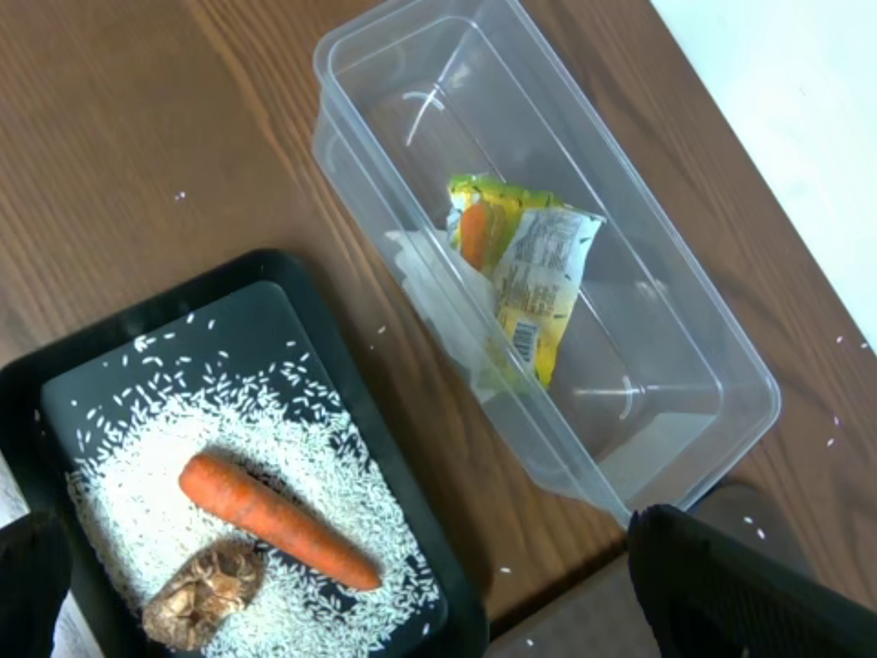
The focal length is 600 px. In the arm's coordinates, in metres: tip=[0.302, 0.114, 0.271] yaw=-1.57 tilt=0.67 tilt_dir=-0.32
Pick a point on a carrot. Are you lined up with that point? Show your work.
Carrot: pixel (220, 485)
Where the gripper would land if lowered vertically: (236, 459)
Error right in the picture ≈ -0.010 m
Error up in the picture ≈ -0.013 m
Picture right, in the arm's axes = (cos(yaw), sin(yaw)) = (cos(-1.57), sin(-1.57)) = (0.001, -1.000)
Picture up, in the arm's axes = (-sin(yaw), cos(yaw)) = (1.000, 0.001)
Move = error right * picture right + error up * picture up = -0.010 * (0.001, -1.000) + (-0.013) * (1.000, 0.001) = (-0.013, 0.010) m
Goal = tip + move = (0.302, 0.114) + (-0.013, 0.010) = (0.289, 0.124) m
Length of the move = sqrt((-0.013)^2 + 0.010^2) = 0.016 m
Lined up (within 0.02 m)? 0.016 < 0.02, so yes
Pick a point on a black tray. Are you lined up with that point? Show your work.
Black tray: pixel (44, 377)
Where the gripper would land if lowered vertically: (236, 459)
Error right in the picture ≈ -0.112 m
Error up in the picture ≈ 0.046 m
Picture right, in the arm's axes = (cos(yaw), sin(yaw)) = (cos(-1.57), sin(-1.57)) = (0.001, -1.000)
Picture up, in the arm's axes = (-sin(yaw), cos(yaw)) = (1.000, 0.001)
Move = error right * picture right + error up * picture up = -0.112 * (0.001, -1.000) + 0.046 * (1.000, 0.001) = (0.046, 0.112) m
Goal = tip + move = (0.302, 0.114) + (0.046, 0.112) = (0.348, 0.226) m
Length of the move = sqrt(0.046^2 + 0.112^2) = 0.121 m
Lined up (within 0.02 m)? 0.121 >= 0.02, so no
